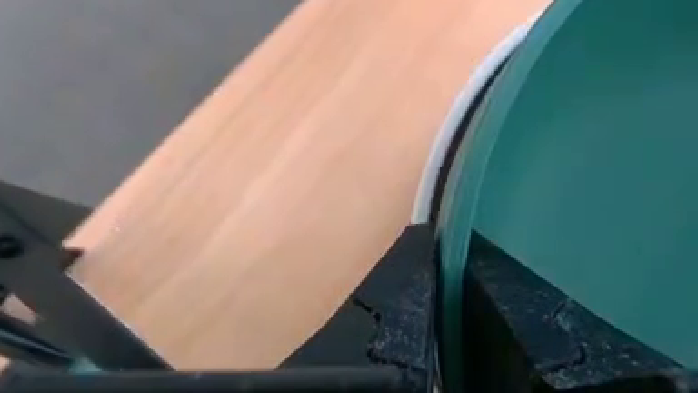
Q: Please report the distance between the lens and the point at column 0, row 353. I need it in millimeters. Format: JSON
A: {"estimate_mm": 284}
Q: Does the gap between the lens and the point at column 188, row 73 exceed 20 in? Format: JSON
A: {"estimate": true}
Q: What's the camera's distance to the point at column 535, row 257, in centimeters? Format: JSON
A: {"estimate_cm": 12.8}
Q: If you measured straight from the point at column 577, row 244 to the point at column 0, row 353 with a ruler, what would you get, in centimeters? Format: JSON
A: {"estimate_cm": 26.7}
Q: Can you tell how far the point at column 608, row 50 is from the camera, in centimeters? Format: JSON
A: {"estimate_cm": 11.7}
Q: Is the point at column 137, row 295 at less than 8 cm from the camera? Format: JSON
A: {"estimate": false}
